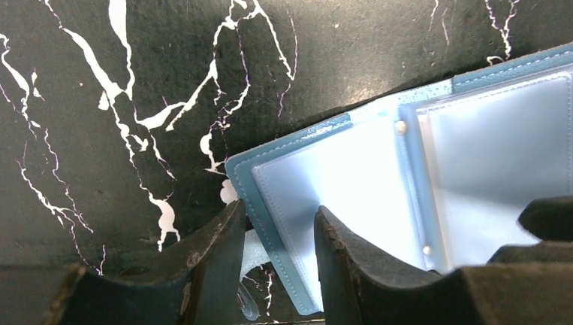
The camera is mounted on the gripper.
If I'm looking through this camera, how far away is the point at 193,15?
The depth is 12.4 cm.
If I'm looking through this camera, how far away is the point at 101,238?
The depth is 16.1 cm.
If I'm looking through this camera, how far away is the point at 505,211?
The depth is 15.3 cm.
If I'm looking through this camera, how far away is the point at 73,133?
The depth is 13.9 cm.
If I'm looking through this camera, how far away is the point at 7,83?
The depth is 12.9 cm.
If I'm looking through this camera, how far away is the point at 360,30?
The depth is 13.0 cm.
